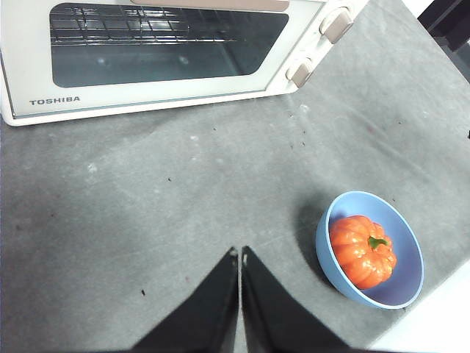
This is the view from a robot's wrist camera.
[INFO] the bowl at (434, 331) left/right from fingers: Right: 24.7 cm.
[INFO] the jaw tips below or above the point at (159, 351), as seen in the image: Above.
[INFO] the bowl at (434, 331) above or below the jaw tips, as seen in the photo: Below.
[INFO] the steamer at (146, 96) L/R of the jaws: Left.
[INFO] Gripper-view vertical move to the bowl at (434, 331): Down.
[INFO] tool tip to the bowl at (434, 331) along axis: 22.8 cm.
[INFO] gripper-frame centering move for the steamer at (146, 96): Left: 10.3 cm and up: 2.6 cm.
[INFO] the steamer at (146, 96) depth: 36.1 cm.
